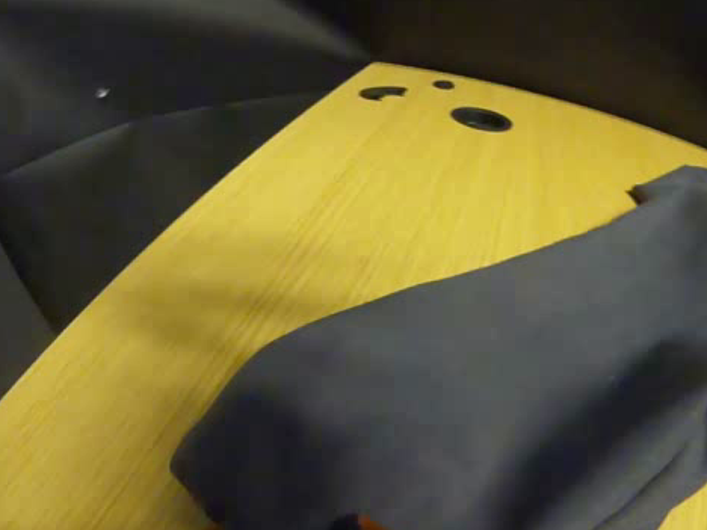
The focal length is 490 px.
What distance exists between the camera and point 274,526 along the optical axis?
0.118 m

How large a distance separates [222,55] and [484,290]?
1.416ft

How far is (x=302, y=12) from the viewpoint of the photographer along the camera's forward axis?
46.4cm

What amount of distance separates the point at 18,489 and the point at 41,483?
0.036 ft

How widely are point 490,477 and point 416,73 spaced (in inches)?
19.30

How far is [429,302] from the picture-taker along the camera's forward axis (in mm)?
197

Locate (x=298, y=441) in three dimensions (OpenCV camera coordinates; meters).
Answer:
(-0.016, 0.062, 0.139)

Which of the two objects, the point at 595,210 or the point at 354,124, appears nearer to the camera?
the point at 595,210

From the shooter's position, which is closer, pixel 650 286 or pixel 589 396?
pixel 589 396

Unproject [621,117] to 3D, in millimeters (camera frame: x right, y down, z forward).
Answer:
(296, -193, 454)

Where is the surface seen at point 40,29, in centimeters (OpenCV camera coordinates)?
(-30.5, -29.3, 36.6)

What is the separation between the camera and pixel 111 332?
192 mm

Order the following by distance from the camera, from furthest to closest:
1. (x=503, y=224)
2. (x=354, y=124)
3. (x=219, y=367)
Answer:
(x=354, y=124)
(x=503, y=224)
(x=219, y=367)

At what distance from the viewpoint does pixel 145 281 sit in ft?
0.726

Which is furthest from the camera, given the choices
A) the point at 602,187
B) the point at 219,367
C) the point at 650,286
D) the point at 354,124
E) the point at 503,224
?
the point at 354,124

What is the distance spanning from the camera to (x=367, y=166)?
324mm

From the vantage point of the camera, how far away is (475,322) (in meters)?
0.189

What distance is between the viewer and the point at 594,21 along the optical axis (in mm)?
363

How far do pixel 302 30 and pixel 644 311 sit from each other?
462 millimetres

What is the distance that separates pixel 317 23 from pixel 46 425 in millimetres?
504

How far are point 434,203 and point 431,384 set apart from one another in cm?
15.8

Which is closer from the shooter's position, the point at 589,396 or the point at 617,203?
the point at 589,396

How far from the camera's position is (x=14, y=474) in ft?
0.429
